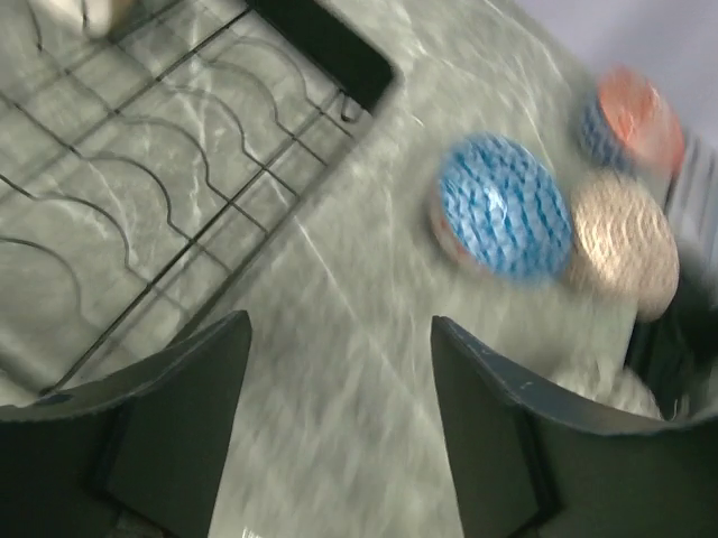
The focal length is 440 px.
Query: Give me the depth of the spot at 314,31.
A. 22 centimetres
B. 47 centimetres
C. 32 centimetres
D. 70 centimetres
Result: C.
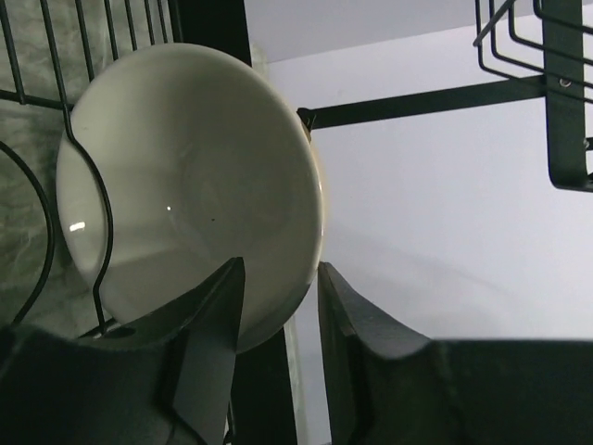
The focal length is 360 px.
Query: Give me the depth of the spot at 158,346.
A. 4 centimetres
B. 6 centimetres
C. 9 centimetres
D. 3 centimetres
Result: B.
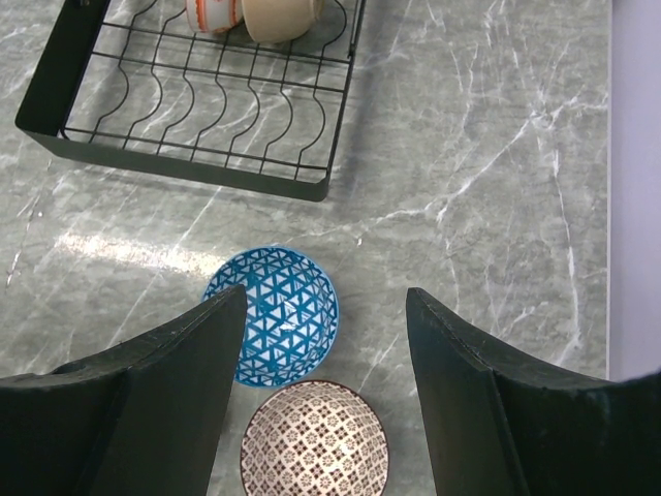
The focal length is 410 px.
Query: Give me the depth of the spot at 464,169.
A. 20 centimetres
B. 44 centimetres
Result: B.
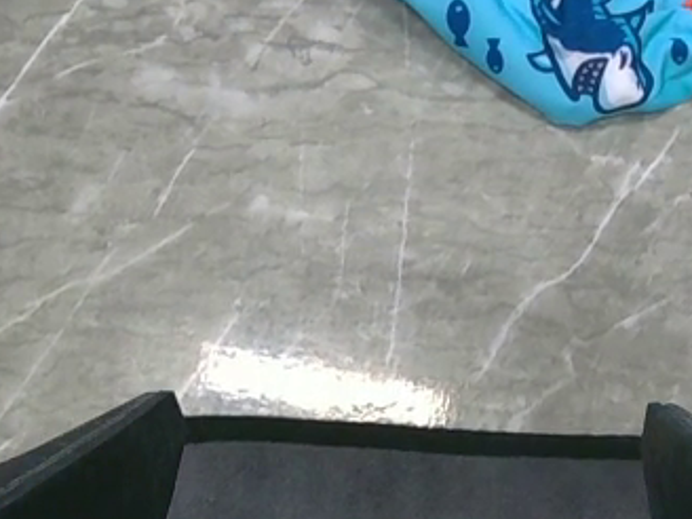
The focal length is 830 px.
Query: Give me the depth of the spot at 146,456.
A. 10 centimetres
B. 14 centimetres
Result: B.
